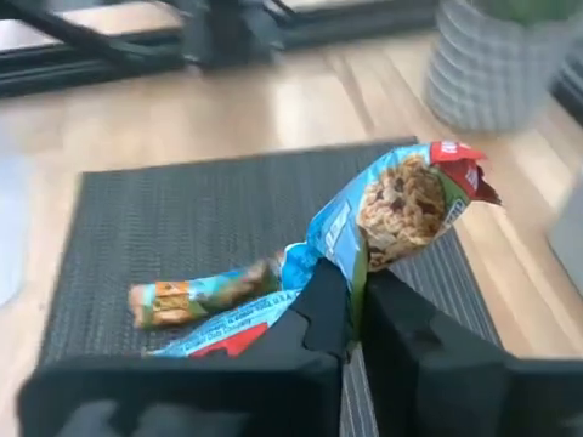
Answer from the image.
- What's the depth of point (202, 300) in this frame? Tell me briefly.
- Somewhere near 31.3 centimetres.
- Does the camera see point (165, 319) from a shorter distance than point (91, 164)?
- Yes.
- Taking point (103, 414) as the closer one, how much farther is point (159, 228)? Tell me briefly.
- Estimated 34.3 centimetres.
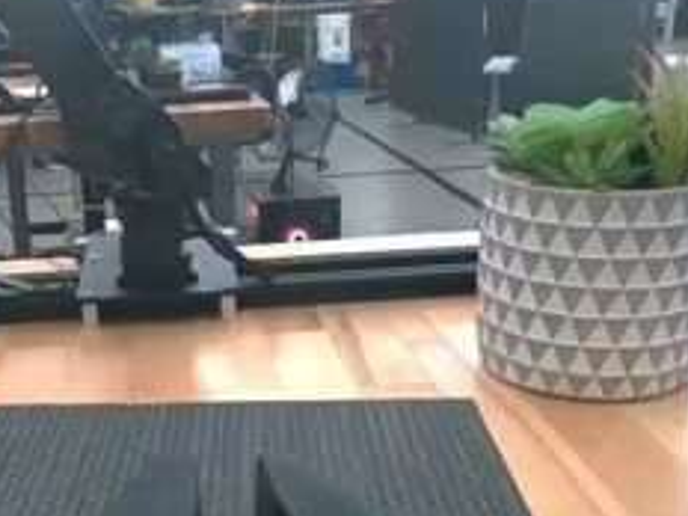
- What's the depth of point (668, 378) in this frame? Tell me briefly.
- Somewhere near 60.4 centimetres.
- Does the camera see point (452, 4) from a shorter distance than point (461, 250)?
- No.
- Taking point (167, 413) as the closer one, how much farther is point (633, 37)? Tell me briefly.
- Estimated 323.2 centimetres.
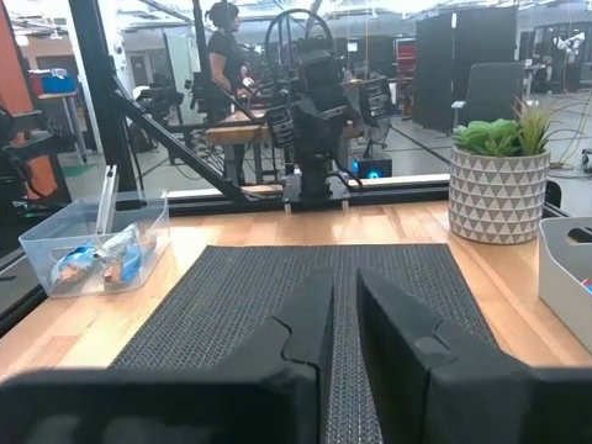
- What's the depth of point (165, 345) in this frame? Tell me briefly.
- Somewhere near 40.0 centimetres.
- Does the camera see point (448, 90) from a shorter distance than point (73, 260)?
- No.
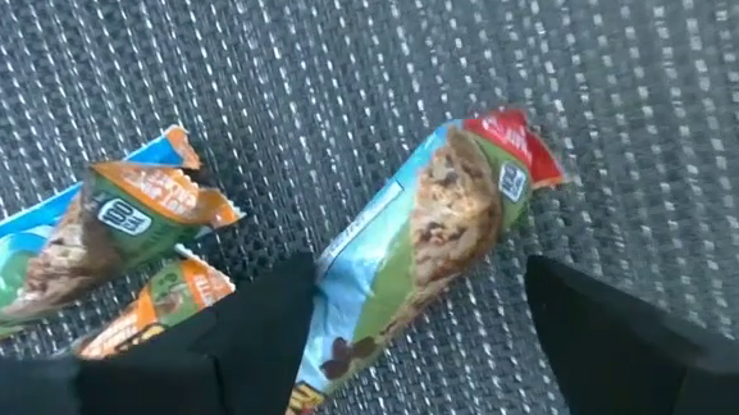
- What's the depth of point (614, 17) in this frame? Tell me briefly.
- Somewhere near 10.5 centimetres.
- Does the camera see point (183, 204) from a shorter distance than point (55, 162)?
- Yes.
